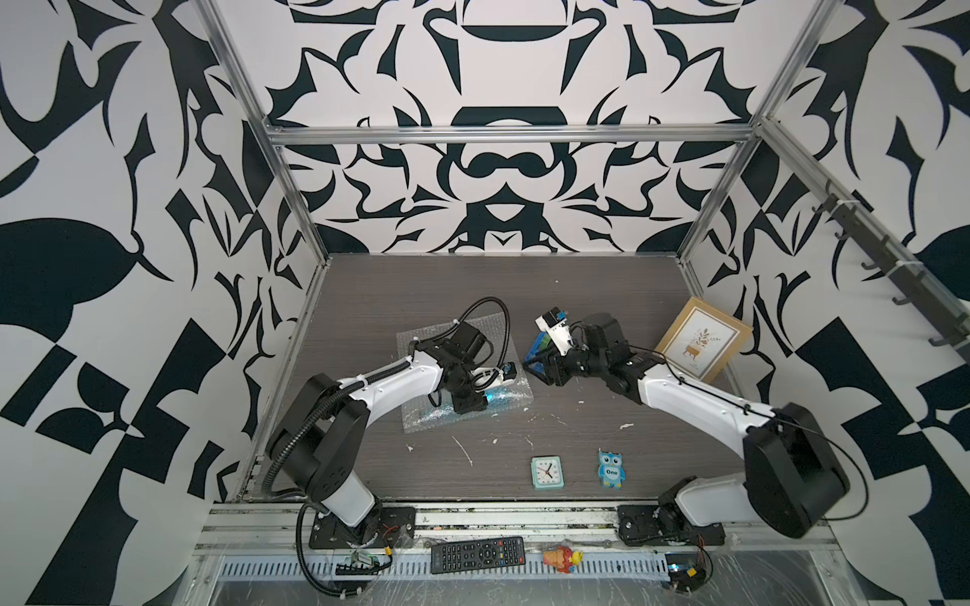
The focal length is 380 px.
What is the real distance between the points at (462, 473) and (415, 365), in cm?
35.8
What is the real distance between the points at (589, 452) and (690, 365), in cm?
34.0
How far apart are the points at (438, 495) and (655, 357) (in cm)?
51.8
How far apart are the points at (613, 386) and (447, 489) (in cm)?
42.1
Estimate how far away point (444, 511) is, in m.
0.78
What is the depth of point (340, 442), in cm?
44.6
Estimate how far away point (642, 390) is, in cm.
60.3
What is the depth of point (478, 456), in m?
0.85
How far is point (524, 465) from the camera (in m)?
0.83
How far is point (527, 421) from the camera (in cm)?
89.5
